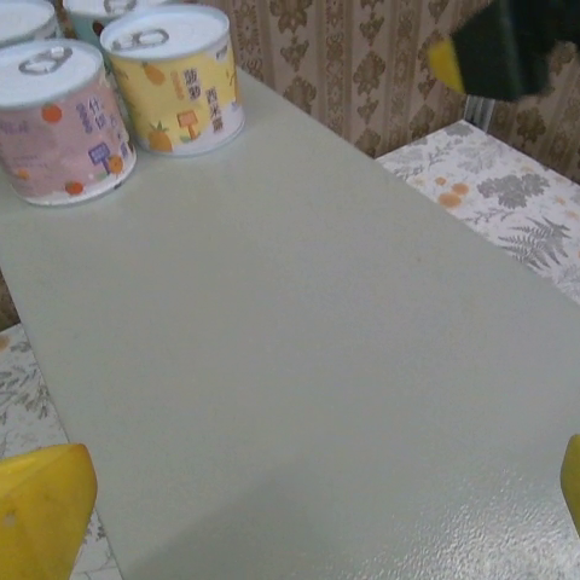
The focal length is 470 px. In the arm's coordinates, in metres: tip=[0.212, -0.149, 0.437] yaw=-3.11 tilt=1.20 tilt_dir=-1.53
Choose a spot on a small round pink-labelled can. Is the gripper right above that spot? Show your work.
Small round pink-labelled can: at (39, 99)
Where the gripper would land: (332, 559)
Error right in the picture ≈ -0.137 m
Error up in the picture ≈ 0.185 m
Picture right, in the arm's axes = (cos(yaw), sin(yaw)) = (cos(-3.11), sin(-3.11)) = (-1.000, -0.032)
Picture up, in the arm's axes = (-sin(yaw), cos(yaw)) = (0.032, -1.000)
Move = error right × picture right + error up × picture up = -0.137 × (-1.000, -0.032) + 0.185 × (0.032, -1.000) = (0.143, -0.181) m
Goal = tip + move = (0.212, -0.149) + (0.143, -0.181) = (0.355, -0.330) m
Distance to move = √(0.143² + (-0.181)²) = 0.231 m
Lined up (within 0.02 m)? 0.231 ≥ 0.02, so no
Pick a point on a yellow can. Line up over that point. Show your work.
Yellow can: at (170, 53)
Where the gripper would land: (332, 559)
Error right in the picture ≈ -0.081 m
Error up in the picture ≈ 0.230 m
Picture right, in the arm's axes = (cos(yaw), sin(yaw)) = (cos(-3.11), sin(-3.11)) = (-1.000, -0.032)
Picture up, in the arm's axes = (-sin(yaw), cos(yaw)) = (0.032, -1.000)
Move = error right × picture right + error up × picture up = -0.081 × (-1.000, -0.032) + 0.230 × (0.032, -1.000) = (0.088, -0.227) m
Goal = tip + move = (0.212, -0.149) + (0.088, -0.227) = (0.300, -0.376) m
Distance to move = √(0.088² + (-0.227)²) = 0.243 m
Lined up before the move (within 0.02 m)? 0.243 ≥ 0.02, so no
